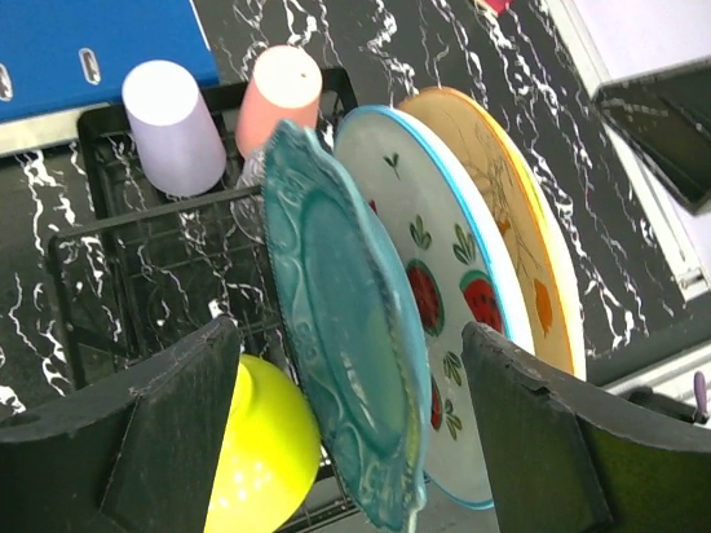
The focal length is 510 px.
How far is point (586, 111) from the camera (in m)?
0.702
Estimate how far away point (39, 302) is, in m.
0.502
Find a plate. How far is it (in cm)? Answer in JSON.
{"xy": [345, 295], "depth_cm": 26.7}
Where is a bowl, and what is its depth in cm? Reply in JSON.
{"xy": [270, 452], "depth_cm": 25.3}
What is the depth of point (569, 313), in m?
0.185
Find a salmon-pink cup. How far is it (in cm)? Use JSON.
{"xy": [285, 86], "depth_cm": 44.6}
